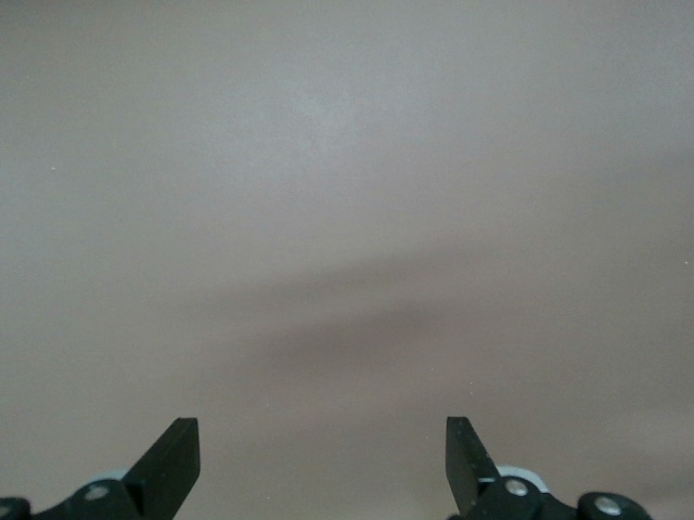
Prompt: How far from the camera would you say the spot at pixel [412, 111] is?
(a) 90.0cm
(b) 156.6cm
(c) 51.7cm
(d) 272.4cm
Response: (c)

Prompt: For this image, is the spot at pixel [656, 462] less than 30cm away from the camera?
(a) No
(b) Yes
Response: (a)

Prompt: Does the camera see the spot at pixel [236, 219] at a greater distance than the spot at pixel [367, 472]?
(a) No
(b) Yes
Response: (a)

Prompt: Distance from the spot at pixel [367, 472] to the spot at pixel [412, 111]?
(a) 51.2cm
(b) 108.8cm
(c) 24.1cm
Response: (a)

Prompt: If I'm looking through this camera, how far away is the spot at pixel [561, 43]?
(a) 113.1cm
(b) 75.8cm
(c) 50.8cm
Response: (c)

Prompt: distance from camera to the spot at pixel [139, 158]?
(a) 103.6cm
(b) 51.5cm
Response: (b)

